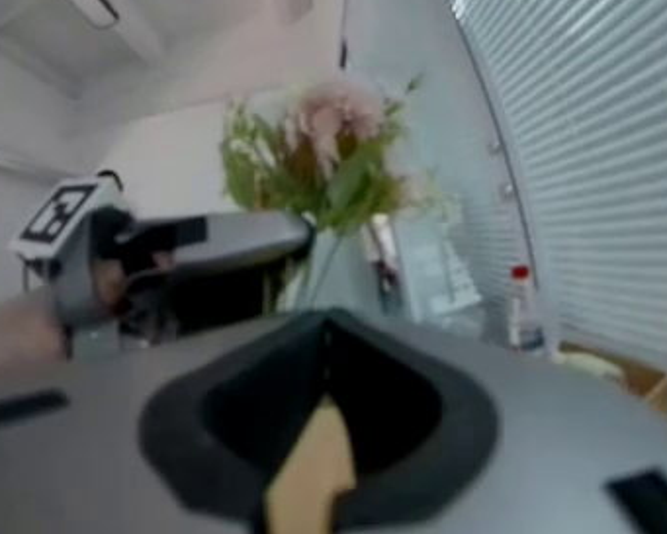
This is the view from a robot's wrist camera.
| the flowers seen at <327, 147> depth | 0.16 meters. |
| line length the spot at pixel <517, 151> to the flowers seen at <327, 147> | 0.54 meters. |
| Distance (the spot at pixel <286, 38>, the spot at pixel <380, 49>) | 2.22 meters. |
